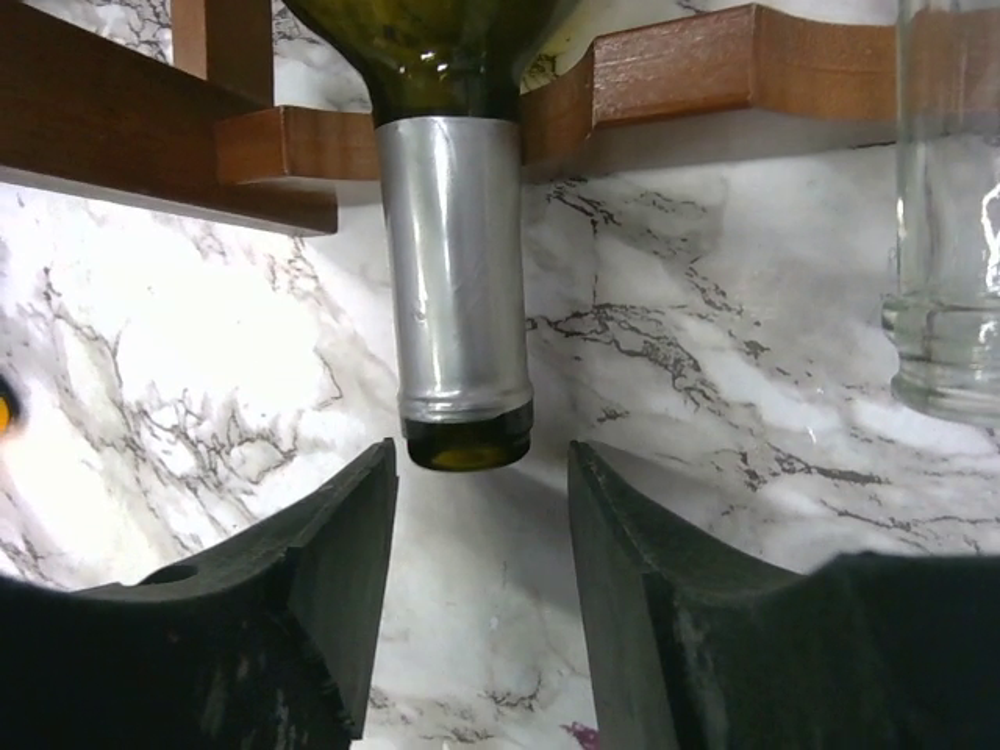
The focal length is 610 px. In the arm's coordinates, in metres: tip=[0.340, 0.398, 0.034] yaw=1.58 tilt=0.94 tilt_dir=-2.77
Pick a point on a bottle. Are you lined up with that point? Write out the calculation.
Bottle: pixel (442, 63)
Spot straight below the gripper: (480, 459)
Gap right in the picture ≈ 0.013 m, ignoring height (the point only appears left of the landing spot because of the viewpoint)
Gap up in the picture ≈ 0.078 m
Picture right, in the arm's axes = (cos(yaw), sin(yaw)) = (cos(1.58), sin(1.58)) = (-0.009, 1.000)
Picture up, in the arm's axes = (-sin(yaw), cos(yaw)) = (-1.000, -0.009)
Move = gap right × picture right + gap up × picture up = 0.013 × (-0.009, 1.000) + 0.078 × (-1.000, -0.009) = (-0.078, 0.012) m
Target = tip + move = (0.340, 0.398) + (-0.078, 0.012) = (0.262, 0.410) m
Length of the move = √((-0.078)² + 0.012²) = 0.079 m
Lined up (within 0.02 m)? 0.079 ≥ 0.02, so no
